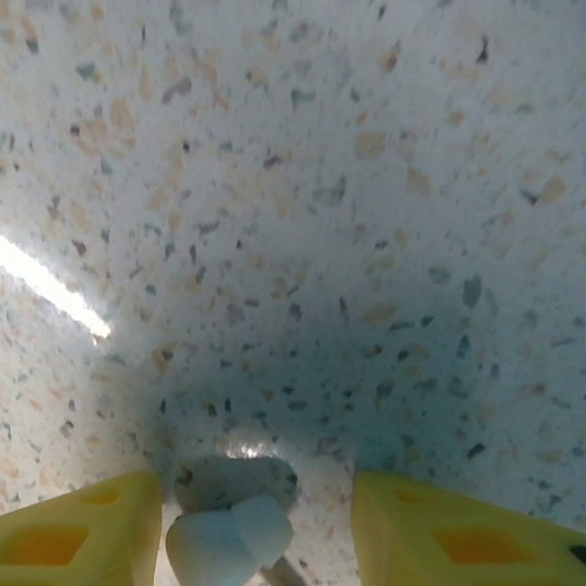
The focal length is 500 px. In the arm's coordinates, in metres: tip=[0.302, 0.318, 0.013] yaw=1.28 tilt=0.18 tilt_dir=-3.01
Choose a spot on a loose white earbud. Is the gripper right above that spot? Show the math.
Loose white earbud: pixel (227, 541)
Spot straight below the gripper: (255, 495)
Offset right in the image ≈ -0.004 m
Offset up in the image ≈ -0.004 m
Image right, in the arm's axes = (cos(yaw), sin(yaw)) = (cos(1.28), sin(1.28)) = (0.287, 0.958)
Image up, in the arm's axes = (-sin(yaw), cos(yaw)) = (-0.958, 0.287)
Move = offset right × image right + offset up × image up = -0.004 × (0.287, 0.958) + (-0.004) × (-0.958, 0.287) = (0.003, -0.005) m
Target = tip + move = (0.302, 0.318) + (0.003, -0.005) = (0.305, 0.313) m
Distance to move = √(0.003² + (-0.005)²) = 0.006 m
Lined up (within 0.02 m)? 0.006 < 0.02, so yes
